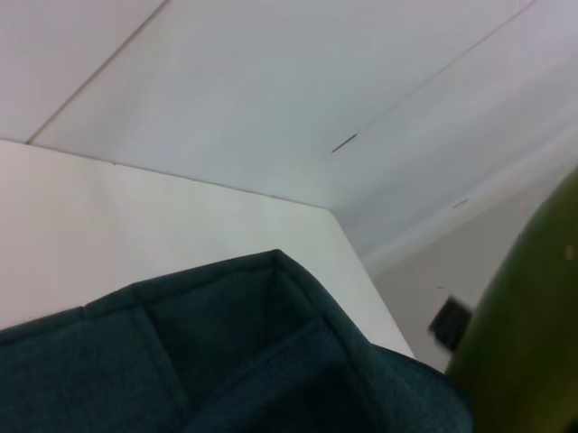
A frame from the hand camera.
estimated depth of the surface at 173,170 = 57.3 centimeters
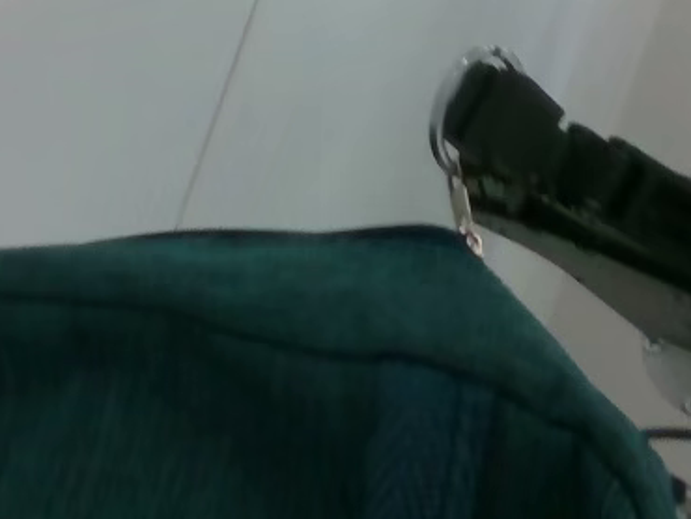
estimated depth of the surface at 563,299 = 148.3 centimeters
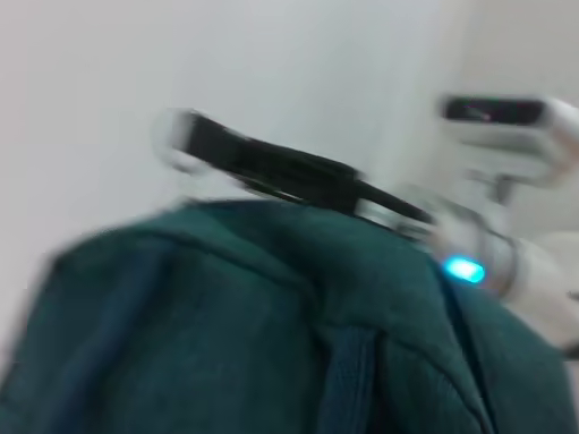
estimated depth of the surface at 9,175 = 53.0 centimeters
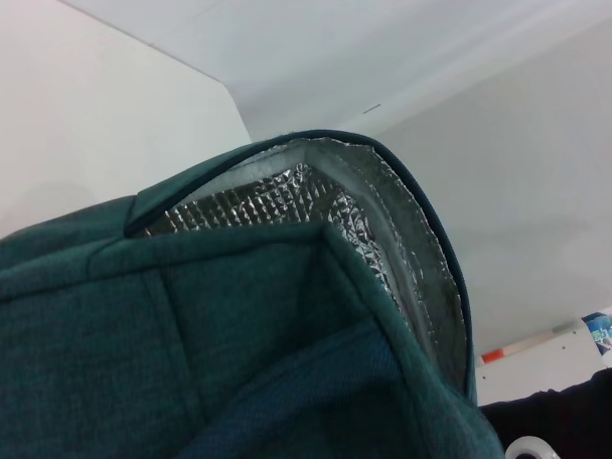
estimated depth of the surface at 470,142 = 141.6 centimeters
